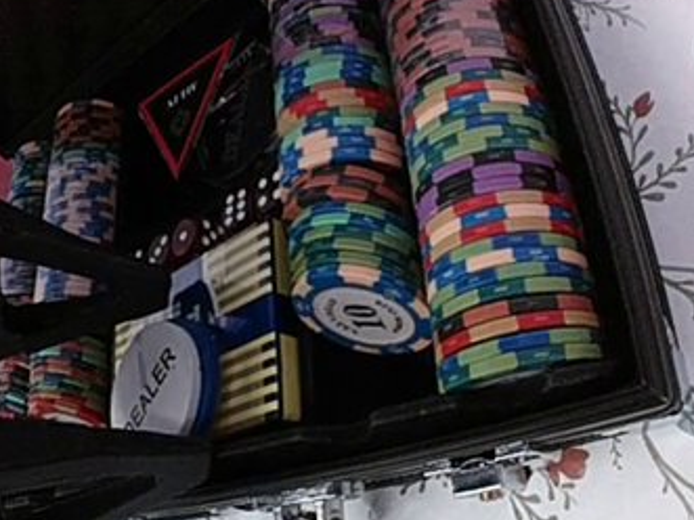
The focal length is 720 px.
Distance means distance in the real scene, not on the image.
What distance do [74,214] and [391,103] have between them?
15.4 cm

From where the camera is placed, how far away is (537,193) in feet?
0.50

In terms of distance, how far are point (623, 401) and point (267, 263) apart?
115 mm

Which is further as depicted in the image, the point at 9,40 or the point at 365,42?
the point at 9,40

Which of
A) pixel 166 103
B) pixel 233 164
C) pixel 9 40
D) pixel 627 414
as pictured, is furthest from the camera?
pixel 9 40

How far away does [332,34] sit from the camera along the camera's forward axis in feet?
0.69

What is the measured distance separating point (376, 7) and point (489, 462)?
14.5cm

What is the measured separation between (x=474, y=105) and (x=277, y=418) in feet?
0.32

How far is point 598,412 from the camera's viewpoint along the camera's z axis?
133mm

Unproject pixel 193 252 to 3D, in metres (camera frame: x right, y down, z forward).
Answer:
(-0.056, -0.003, 0.257)

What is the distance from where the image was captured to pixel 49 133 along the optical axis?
344 mm

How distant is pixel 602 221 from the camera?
14.8cm

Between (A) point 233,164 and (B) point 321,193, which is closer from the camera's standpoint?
(B) point 321,193

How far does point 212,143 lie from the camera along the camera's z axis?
0.28 meters

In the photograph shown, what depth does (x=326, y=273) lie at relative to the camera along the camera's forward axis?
17.7 centimetres

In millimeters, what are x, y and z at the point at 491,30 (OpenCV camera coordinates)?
(37, -59, 174)

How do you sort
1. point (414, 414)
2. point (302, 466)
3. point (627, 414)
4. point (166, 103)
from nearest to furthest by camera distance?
point (627, 414)
point (414, 414)
point (302, 466)
point (166, 103)

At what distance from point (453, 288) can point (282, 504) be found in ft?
0.26

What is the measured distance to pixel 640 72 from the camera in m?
0.19

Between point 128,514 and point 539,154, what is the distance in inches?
5.56

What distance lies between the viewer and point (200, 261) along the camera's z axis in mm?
238

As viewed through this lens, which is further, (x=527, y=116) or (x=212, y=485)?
(x=212, y=485)

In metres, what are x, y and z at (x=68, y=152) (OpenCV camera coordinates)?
(-0.123, -0.050, 0.301)
